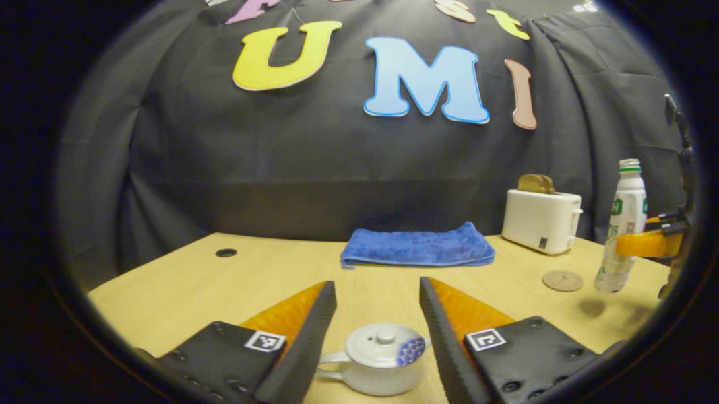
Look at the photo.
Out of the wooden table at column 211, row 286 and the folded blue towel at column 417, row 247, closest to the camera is the wooden table.
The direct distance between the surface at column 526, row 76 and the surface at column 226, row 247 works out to 1208 mm.
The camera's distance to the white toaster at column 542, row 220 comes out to 385 mm.
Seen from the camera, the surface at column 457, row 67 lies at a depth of 493 mm.
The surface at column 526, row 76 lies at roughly 485 mm from the camera.
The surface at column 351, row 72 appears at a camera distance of 504 mm.
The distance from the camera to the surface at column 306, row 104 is 521 mm.
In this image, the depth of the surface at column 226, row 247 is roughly 509 mm.
